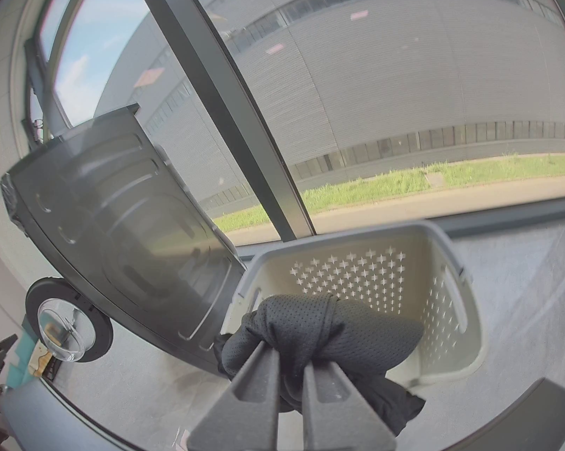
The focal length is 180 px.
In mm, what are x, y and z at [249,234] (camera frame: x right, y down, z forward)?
(-188, 53, 1018)

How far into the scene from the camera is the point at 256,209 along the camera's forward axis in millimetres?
862

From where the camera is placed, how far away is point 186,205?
0.526 meters

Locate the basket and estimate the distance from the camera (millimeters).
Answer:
(444, 275), 213 millimeters

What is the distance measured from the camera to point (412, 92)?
401mm

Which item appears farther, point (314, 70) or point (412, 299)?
point (314, 70)

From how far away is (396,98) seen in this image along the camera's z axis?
1.421 ft

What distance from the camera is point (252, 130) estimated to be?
1.859ft

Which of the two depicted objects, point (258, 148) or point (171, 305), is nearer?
point (171, 305)

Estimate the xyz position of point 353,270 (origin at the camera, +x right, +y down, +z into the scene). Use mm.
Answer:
(163, 103, 391)

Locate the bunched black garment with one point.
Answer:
(331,328)

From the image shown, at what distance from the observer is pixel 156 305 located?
1.247 feet

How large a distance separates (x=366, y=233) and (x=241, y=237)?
832 mm

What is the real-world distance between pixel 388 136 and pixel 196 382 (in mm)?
1141

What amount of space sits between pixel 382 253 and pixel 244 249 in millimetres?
821

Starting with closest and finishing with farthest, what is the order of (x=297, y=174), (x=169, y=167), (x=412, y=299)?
(x=412, y=299)
(x=169, y=167)
(x=297, y=174)

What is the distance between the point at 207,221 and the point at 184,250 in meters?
0.130

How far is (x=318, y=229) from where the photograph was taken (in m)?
0.857

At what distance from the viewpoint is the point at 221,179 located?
2.697 feet
